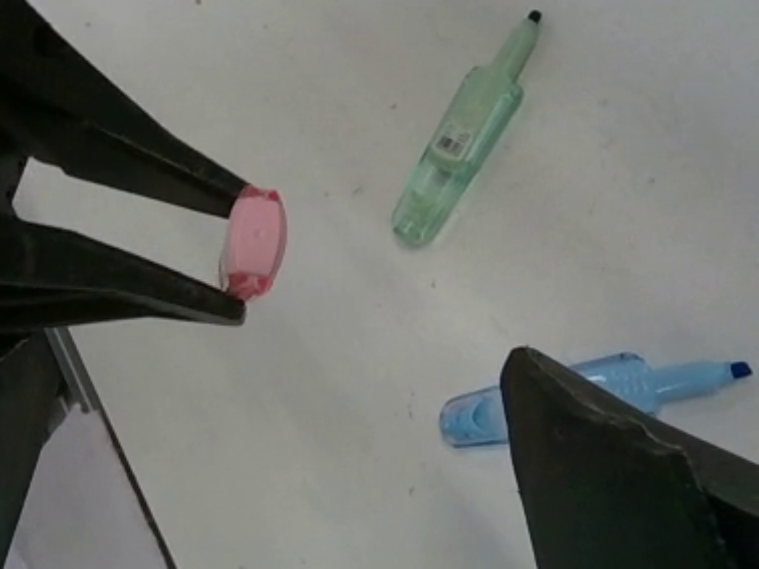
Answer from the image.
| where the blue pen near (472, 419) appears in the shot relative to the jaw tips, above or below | below |
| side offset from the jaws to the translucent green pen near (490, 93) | 0.084 metres right |
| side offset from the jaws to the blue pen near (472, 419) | 0.071 metres right |
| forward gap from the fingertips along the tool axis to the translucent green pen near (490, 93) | 0.196 metres |
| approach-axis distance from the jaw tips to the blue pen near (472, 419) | 0.073 metres |
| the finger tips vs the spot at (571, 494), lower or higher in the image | higher |
